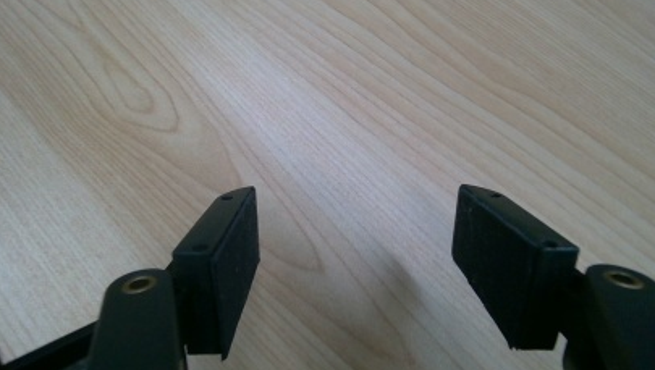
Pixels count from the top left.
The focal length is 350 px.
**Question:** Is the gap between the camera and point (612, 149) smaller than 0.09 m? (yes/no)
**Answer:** No

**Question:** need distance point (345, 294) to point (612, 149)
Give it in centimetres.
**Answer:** 14.3

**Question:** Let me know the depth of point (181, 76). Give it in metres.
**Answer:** 0.145

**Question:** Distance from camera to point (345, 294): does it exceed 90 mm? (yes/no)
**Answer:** Yes

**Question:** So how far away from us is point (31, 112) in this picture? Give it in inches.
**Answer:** 5.1

